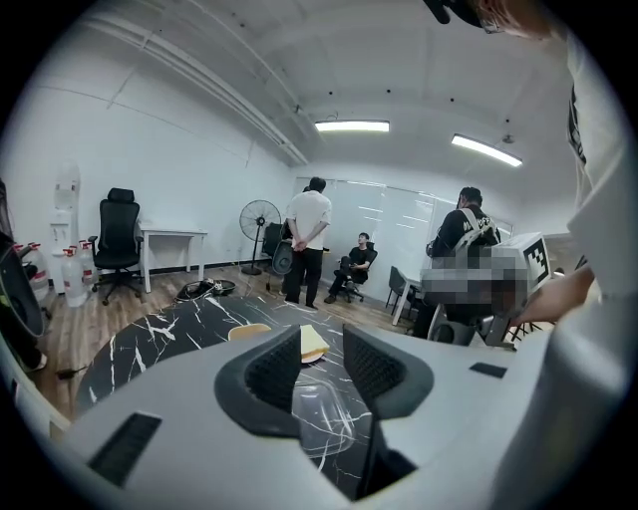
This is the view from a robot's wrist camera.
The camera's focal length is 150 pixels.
**Not the pixel distance, the real one: how far is the surface at [290, 248] from the surface at [334, 326]?**
151 cm

**Determine the distance from the surface at [245, 223] to the surface at [402, 169].**
341 cm

**Distance from the surface at [313, 390] to the surface at [383, 267]?**
306 cm

**The surface at [383, 267] is less than 200 cm from camera, true? (Y/N)**
N

**If I'm looking through this camera, how far away is the surface at [290, 248]?**
195 cm

**distance from camera to the surface at [402, 169]?**
278 cm

